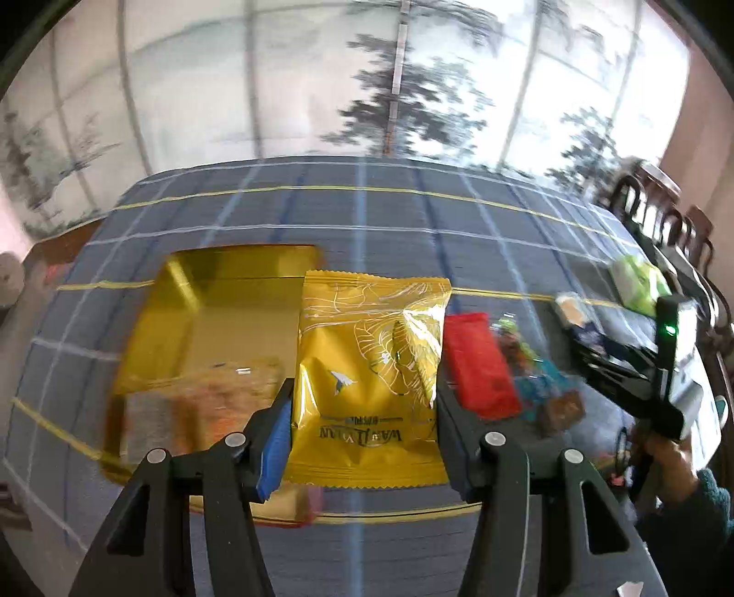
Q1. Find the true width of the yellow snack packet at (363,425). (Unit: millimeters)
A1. approx. 53 millimeters

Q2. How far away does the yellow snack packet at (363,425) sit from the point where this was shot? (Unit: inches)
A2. approx. 3.9 inches

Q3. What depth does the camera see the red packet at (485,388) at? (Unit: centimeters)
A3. approx. 22.3 centimeters

